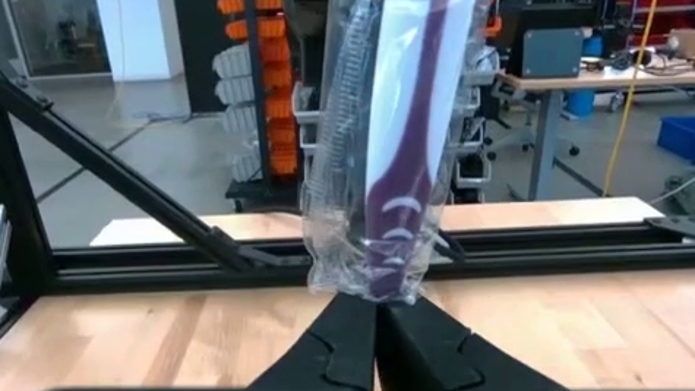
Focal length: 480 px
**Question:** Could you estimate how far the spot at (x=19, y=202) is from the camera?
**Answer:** 0.449 meters

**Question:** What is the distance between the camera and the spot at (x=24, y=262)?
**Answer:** 0.465 meters

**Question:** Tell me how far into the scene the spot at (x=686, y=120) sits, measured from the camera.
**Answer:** 3.183 meters

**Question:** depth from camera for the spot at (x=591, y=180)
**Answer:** 2.840 meters

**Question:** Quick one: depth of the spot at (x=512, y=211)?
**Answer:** 0.617 meters

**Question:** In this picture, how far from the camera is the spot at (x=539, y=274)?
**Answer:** 0.495 meters

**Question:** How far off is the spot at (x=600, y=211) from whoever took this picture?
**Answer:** 0.609 meters

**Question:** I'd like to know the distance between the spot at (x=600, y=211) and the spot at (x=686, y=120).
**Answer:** 3.237 meters

